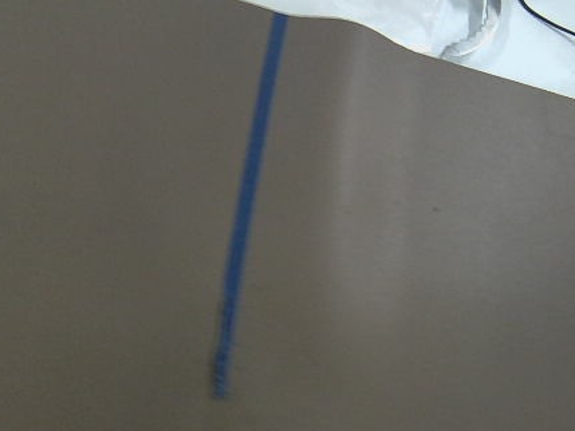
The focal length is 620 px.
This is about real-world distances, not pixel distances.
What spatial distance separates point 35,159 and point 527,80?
442mm

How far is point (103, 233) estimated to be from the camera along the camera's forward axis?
0.36 m

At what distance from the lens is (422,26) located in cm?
58.5

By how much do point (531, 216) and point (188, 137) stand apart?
0.756ft

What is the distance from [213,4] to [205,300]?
201 mm

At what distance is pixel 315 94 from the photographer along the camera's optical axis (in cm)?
41.5

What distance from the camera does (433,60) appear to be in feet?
1.45

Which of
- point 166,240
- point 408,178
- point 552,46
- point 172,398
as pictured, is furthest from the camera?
point 552,46

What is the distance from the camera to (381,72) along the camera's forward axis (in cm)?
43.0

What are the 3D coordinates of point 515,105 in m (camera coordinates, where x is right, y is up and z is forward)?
(0.163, 0.079, 0.441)

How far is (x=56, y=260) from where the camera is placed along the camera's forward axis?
34.8 centimetres

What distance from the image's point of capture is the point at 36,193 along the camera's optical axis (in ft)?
1.18

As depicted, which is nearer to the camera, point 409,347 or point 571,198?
point 409,347

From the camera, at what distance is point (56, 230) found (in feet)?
1.16

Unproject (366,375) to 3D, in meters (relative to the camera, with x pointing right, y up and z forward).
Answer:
(0.045, -0.092, 0.353)

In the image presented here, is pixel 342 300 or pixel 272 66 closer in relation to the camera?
pixel 342 300

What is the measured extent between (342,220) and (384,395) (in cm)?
10.9

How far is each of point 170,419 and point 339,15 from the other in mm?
390

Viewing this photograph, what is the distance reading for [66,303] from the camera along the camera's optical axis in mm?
341

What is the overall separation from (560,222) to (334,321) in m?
0.18

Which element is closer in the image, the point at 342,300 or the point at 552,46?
the point at 342,300

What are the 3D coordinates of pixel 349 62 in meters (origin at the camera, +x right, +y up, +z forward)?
(0.042, 0.104, 0.428)

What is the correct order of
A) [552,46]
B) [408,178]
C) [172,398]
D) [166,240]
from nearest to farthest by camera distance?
[172,398], [166,240], [408,178], [552,46]
